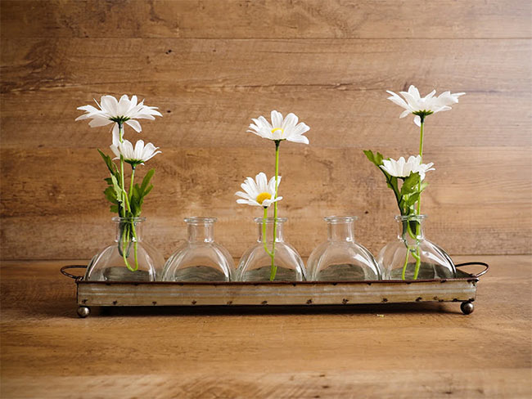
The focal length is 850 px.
What would you say the width of the glass vase at [126, 256] is, in inches? Number only. 2.9
What would a ruler say the white daisy flower at [118, 114] is, lengthwise, in inches? Number only. 3.3
How long does the daisy bouquet at [413, 164] measure from end to end, in inches? Number only. 7.6
Please tell me how long the metal tray at [277, 291] is. Give it in inches. Number only. 15.7
Compute the real length of the green stem at [418, 206]. Give it in inches. Number only. 6.6
Width across the clear glass bottle vase at [414, 254], please. Give it in inches. Number only. 2.9
